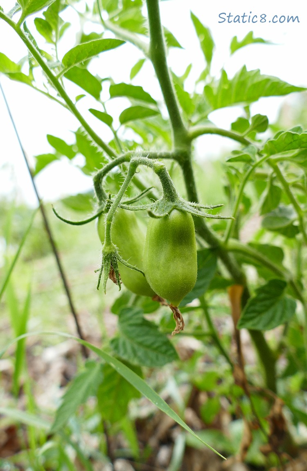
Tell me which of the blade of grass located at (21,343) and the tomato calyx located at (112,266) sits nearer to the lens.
The tomato calyx, by the look of it.
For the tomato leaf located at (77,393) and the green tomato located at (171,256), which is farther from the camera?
I'd go with the tomato leaf.
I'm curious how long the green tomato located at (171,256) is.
It comes to about 4.2 cm.
